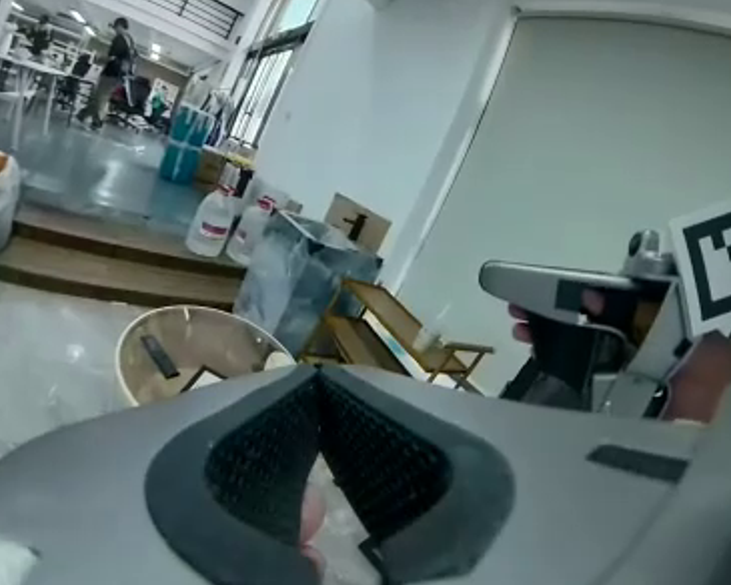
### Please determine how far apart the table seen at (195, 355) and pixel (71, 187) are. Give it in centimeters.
176.6

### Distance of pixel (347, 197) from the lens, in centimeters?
202.5

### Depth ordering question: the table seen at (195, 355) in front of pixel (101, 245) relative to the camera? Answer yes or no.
Yes

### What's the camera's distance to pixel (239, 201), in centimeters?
237.1

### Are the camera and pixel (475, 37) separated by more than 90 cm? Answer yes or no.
Yes

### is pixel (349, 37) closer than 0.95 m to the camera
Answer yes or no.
No

